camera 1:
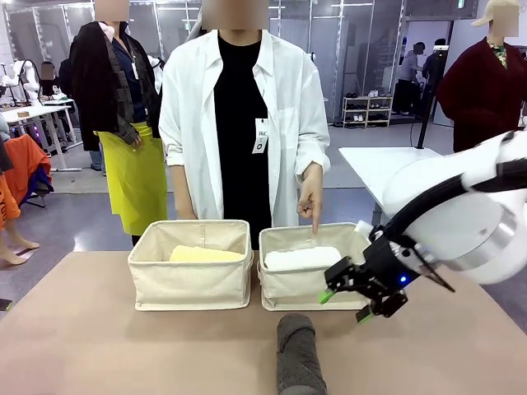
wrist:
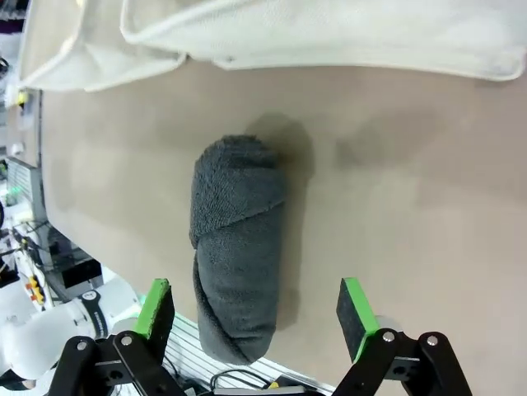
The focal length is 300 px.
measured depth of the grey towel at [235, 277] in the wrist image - 0.23 m
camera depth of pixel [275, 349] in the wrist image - 0.31 m
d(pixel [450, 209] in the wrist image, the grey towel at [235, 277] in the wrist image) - 0.17 m
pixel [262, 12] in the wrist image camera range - 0.13 m
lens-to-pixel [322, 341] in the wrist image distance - 0.27 m
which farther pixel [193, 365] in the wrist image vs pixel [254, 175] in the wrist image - Pixel [193, 365] in the wrist image
